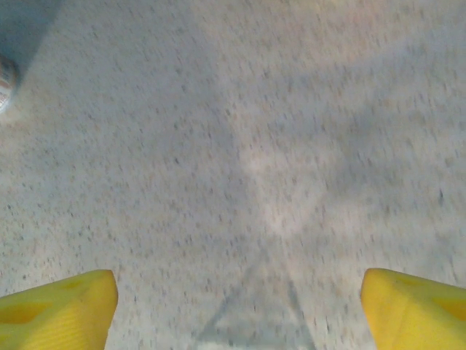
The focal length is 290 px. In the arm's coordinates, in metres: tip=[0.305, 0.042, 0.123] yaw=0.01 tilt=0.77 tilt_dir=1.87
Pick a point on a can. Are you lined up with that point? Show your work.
Can: pixel (5, 89)
Spot straight below the gripper: (282, 269)
Offset right in the image ≈ -0.290 m
Offset up in the image ≈ 0.189 m
Image right, in the arm's axes = (cos(yaw), sin(yaw)) = (cos(0.01), sin(0.01)) = (1.000, 0.010)
Image up, in the arm's axes = (-sin(yaw), cos(yaw)) = (-0.010, 1.000)
Move = offset right × image right + offset up × image up = -0.290 × (1.000, 0.010) + 0.189 × (-0.010, 1.000) = (-0.292, 0.186) m
New position = tip + move = (0.305, 0.042) + (-0.292, 0.186) = (0.013, 0.228) m
Length of the move = √((-0.292)² + 0.186²) = 0.346 m
Lined up (within 0.02 m)? 0.346 ≥ 0.02, so no
